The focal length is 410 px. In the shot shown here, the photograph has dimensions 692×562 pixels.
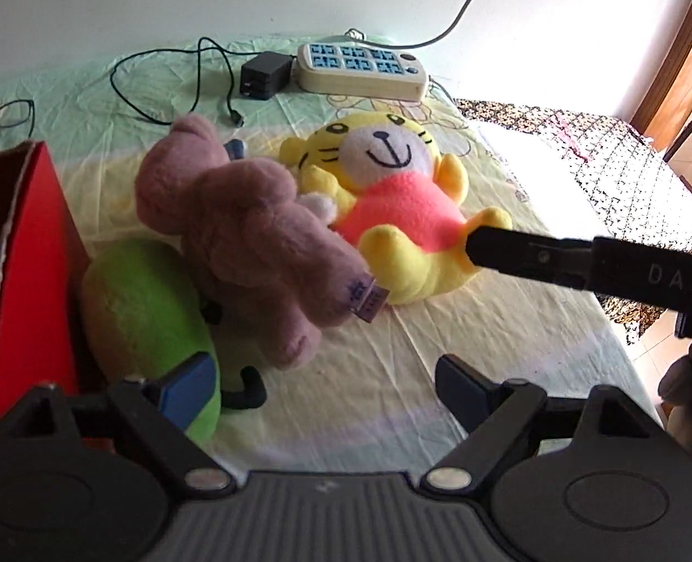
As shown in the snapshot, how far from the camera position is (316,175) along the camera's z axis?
0.28 metres

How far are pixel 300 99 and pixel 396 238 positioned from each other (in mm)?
303

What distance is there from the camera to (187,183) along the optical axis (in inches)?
7.97

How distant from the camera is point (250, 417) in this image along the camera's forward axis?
0.24m

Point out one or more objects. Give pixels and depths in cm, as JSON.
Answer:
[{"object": "yellow tiger plush", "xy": [389, 201], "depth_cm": 27.6}, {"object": "pink plush bear", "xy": [240, 234], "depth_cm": 20.5}, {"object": "red box", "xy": [35, 245], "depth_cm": 15.7}]

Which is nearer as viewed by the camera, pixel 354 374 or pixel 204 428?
pixel 204 428

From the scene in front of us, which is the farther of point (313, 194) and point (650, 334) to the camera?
point (650, 334)

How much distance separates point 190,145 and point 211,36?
1.462ft

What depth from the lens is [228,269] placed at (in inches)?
8.52

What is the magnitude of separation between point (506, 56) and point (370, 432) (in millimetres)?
800

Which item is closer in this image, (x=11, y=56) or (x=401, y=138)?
(x=401, y=138)

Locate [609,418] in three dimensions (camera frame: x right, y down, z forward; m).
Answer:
(0.064, 0.034, 0.081)

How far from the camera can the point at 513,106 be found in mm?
813

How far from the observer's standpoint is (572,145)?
775 mm

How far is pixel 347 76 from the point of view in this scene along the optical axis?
1.477ft

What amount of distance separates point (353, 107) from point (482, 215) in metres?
0.26

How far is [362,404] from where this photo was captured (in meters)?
0.26

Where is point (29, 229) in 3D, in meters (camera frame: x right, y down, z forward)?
(-0.149, -0.022, 0.152)
